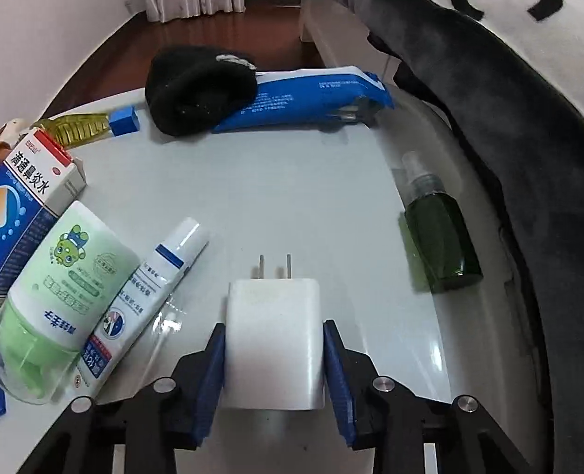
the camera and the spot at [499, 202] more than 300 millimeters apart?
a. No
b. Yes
a. No
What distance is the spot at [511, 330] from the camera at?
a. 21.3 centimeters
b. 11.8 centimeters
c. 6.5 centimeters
b. 11.8 centimeters
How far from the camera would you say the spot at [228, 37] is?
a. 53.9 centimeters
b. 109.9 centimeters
b. 109.9 centimeters
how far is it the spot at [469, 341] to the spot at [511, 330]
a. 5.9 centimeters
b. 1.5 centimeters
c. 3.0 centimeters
c. 3.0 centimeters
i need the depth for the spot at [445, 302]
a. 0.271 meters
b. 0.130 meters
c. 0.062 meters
b. 0.130 meters
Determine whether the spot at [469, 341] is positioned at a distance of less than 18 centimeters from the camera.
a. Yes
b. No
a. Yes
